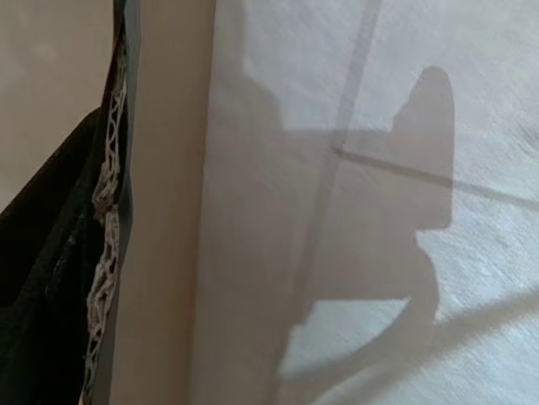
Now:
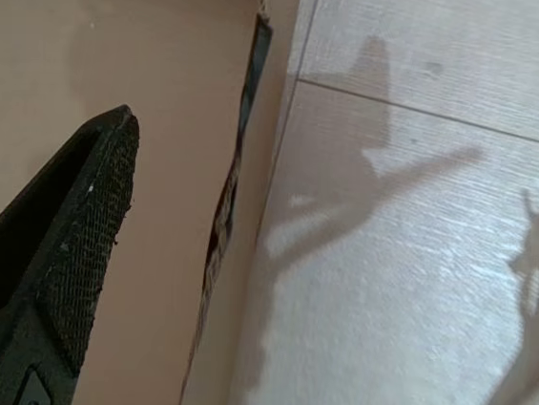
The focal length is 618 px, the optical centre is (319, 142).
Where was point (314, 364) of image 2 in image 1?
out of view
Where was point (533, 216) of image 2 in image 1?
out of view
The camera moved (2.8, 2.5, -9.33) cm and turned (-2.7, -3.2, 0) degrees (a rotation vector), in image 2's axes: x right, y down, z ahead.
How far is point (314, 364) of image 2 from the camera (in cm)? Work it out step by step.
Match in image 1: out of view, so can't triangulate
Estimated depth ~ 30.8 cm
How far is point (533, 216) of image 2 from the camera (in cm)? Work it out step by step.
Match in image 1: out of view, so can't triangulate
Estimated depth ~ 29.8 cm
